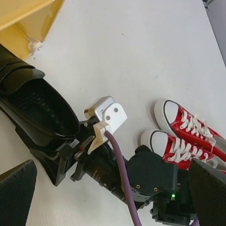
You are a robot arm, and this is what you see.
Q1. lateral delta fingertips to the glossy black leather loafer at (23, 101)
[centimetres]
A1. 14.2 centimeters left

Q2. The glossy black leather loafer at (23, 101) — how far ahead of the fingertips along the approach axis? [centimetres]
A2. 22.2 centimeters

